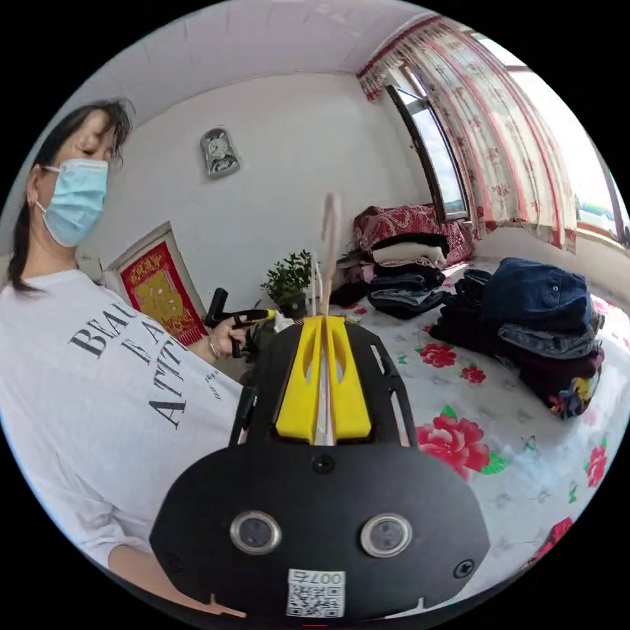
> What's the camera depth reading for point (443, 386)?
Around 40.1 cm.
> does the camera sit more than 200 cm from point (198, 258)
No.
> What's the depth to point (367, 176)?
Around 122.0 cm.
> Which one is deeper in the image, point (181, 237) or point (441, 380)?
Point (181, 237).
